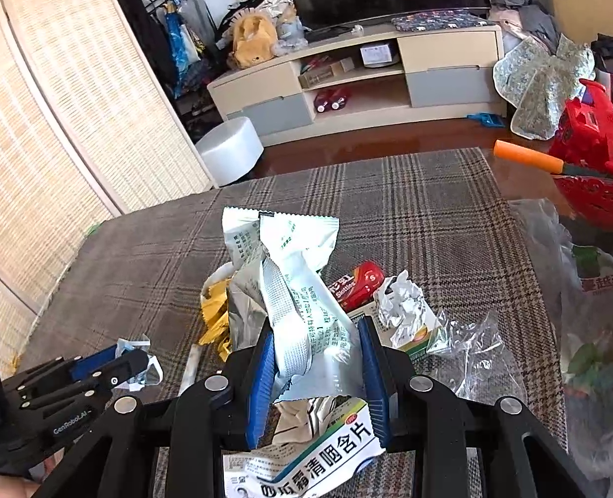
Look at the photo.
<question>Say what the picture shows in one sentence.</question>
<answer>A gripper is holding a crumpled white wrapper above a pile of empty packaging on a plaid cloth in a cluttered room.</answer>
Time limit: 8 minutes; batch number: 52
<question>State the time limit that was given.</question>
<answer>The time limit is 8 minutes.</answer>
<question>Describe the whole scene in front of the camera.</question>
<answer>A black gripper with blue inner pads holds a crumpled white wrapper with green print over a pile of litter on a grey plaid cloth. The pile includes a red can, yellow and white wrappers, and clear plastic, and part of another black gripper shows at the lower left. Behind the cloth are a low cream and grey cabinet, a white round stool, and assorted clutter on a reddish-brown floor.</answer>
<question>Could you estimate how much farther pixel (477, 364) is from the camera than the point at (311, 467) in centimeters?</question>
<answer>4.6</answer>
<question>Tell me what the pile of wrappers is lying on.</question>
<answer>A grey plaid cloth.</answer>
